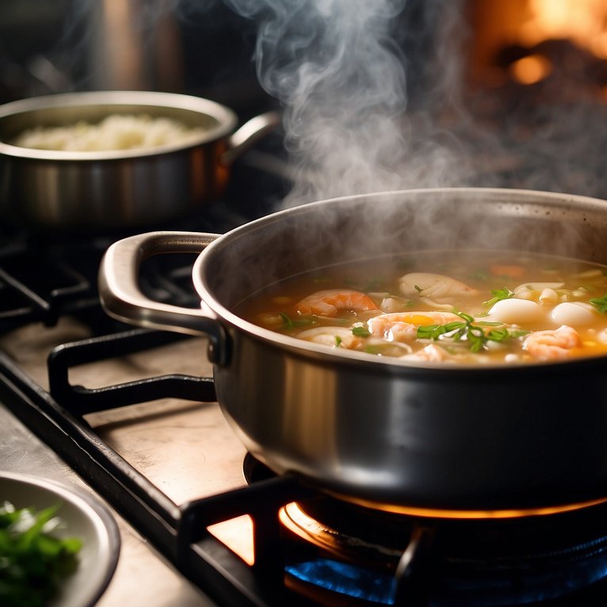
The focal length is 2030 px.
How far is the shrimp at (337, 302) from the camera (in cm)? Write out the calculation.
Edges: (296, 307), (373, 300)
True size: about 4.8 cm
Apparent size = sqrt((373 - 296)^2 + (307 - 300)^2) = 77 px
Distance = focal length * true size / apparent size = 2030 * 4.8 / 77 = 126.5 cm
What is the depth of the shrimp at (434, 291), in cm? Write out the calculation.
Edges: (406, 274), (476, 297)
True size: about 4.7 cm
Apparent size = sqrt((476 - 406)^2 + (297 - 274)^2) = 74 px
Distance = focal length * true size / apparent size = 2030 * 4.7 / 74 = 128.9 cm
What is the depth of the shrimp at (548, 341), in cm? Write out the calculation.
Edges: (524, 350), (580, 338)
True size: about 3.4 cm
Apparent size = sqrt((580 - 524)^2 + (350 - 338)^2) = 57 px
Distance = focal length * true size / apparent size = 2030 * 3.4 / 57 = 121.1 cm
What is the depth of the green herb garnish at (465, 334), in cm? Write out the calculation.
Edges: (417, 334), (526, 332)
True size: about 6.4 cm
Apparent size = sqrt((526 - 417)^2 + (334 - 332)^2) = 109 px
Distance = focal length * true size / apparent size = 2030 * 6.4 / 109 = 119.2 cm
